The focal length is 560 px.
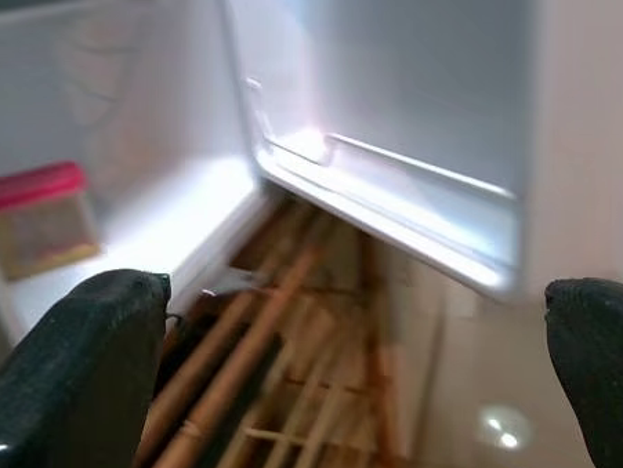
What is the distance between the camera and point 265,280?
477 mm

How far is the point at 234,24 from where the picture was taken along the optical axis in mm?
471

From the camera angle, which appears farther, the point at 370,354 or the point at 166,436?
the point at 370,354

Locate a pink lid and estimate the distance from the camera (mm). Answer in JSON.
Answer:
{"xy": [25, 188], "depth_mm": 431}

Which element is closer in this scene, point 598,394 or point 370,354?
point 598,394

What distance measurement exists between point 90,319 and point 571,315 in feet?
0.24

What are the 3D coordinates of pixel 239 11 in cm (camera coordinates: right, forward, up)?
(-5.9, 46.3, 18.3)

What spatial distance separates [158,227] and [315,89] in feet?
0.61

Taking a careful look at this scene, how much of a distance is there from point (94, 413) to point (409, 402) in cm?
89.7

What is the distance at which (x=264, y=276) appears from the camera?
482 millimetres

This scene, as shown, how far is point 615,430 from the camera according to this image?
80 millimetres

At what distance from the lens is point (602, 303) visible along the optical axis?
81 mm

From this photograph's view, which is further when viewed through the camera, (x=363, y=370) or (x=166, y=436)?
(x=363, y=370)

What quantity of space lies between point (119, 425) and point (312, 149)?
1.405ft

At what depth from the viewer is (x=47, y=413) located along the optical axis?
0.198ft

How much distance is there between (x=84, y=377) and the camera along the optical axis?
0.07m

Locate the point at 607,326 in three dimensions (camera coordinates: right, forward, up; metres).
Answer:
(0.042, 0.080, -0.013)

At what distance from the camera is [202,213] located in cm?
52.0
